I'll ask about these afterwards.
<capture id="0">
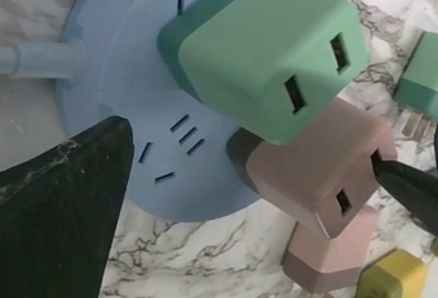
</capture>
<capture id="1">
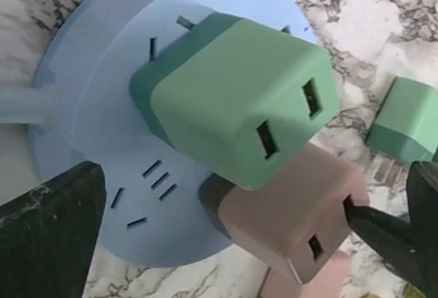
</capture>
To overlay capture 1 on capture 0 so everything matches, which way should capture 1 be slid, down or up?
Up.

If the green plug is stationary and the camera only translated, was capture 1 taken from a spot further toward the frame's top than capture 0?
Yes.

